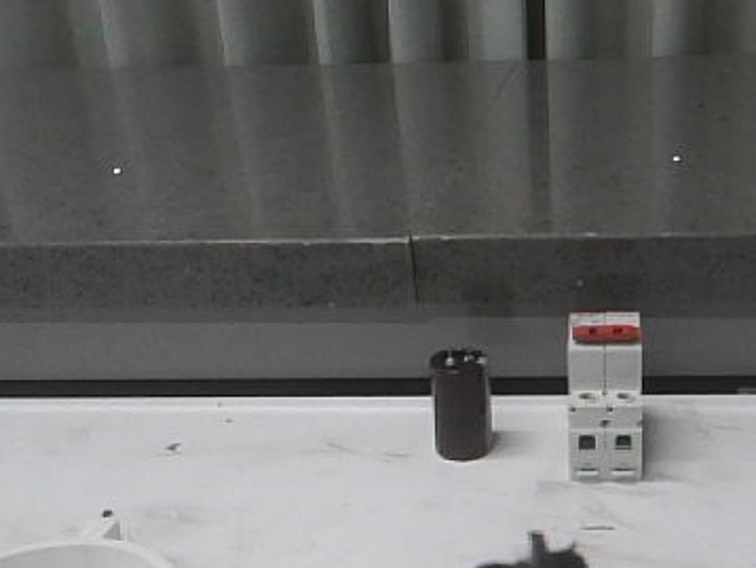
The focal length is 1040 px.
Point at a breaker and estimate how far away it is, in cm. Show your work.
Pixel: (602, 341)
Endpoints: (569, 396), (640, 396)
Apparent span = 640 - 569 = 71 px
True span ≈ 3.4 cm
Depth = focal length * true span / apparent span = 1040 * 3.4 / 71 = 49.8 cm
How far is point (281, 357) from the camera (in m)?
0.610
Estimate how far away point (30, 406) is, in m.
0.610
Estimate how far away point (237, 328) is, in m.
0.602
